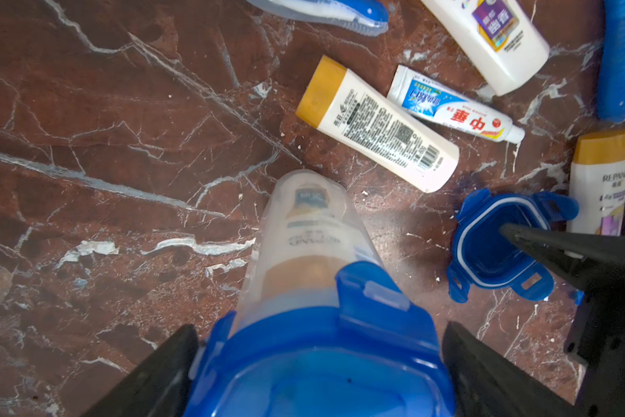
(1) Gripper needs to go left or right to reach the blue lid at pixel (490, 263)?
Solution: right
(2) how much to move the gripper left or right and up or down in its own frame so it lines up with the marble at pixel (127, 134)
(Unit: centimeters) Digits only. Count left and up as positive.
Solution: [14.3, 3.3]
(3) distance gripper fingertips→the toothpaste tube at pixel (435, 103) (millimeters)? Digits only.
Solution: 169
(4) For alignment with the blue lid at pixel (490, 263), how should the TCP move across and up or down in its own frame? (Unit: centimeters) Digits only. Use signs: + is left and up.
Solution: [-15.8, -8.0]
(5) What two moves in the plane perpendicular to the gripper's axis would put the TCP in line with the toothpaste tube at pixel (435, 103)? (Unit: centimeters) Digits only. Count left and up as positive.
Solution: [-8.5, 5.3]
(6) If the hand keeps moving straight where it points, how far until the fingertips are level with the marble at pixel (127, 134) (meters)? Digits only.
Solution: 0.129
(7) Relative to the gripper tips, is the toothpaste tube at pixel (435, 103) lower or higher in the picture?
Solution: higher
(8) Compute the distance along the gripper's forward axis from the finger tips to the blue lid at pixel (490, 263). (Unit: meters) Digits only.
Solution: 0.126
